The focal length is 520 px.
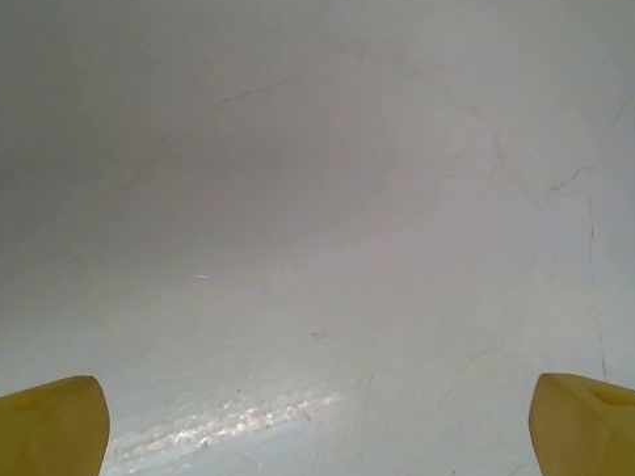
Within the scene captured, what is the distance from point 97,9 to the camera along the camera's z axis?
0.142 meters

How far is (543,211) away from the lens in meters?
0.252

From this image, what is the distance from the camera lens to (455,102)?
0.217m

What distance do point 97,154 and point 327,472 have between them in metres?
0.137

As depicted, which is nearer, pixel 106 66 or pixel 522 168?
pixel 106 66

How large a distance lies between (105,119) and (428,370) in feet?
0.512

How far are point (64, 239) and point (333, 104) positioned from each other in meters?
0.100

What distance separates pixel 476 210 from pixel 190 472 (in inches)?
6.01

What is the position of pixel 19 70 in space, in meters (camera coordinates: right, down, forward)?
(-0.080, -0.045, 0.133)

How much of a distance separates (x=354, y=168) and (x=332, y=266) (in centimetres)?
3.7

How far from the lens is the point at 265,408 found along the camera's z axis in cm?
17.8

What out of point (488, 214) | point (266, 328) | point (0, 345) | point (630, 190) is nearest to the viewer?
point (0, 345)

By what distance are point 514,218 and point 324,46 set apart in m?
0.123

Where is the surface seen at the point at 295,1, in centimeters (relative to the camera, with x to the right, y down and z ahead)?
(-0.8, -8.2, 17.5)

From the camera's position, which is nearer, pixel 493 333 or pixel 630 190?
pixel 493 333

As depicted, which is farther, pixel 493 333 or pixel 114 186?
pixel 493 333

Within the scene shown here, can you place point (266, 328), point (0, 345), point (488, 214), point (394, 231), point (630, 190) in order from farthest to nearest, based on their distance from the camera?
point (630, 190) > point (488, 214) > point (394, 231) > point (266, 328) > point (0, 345)

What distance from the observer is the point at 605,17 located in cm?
27.2

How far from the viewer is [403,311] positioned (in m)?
0.208

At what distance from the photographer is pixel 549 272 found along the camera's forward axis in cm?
25.6

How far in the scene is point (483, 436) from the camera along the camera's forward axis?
0.237m

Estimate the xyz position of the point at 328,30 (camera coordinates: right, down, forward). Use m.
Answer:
(0.004, -0.075, 0.182)

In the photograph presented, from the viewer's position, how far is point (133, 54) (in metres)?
0.148
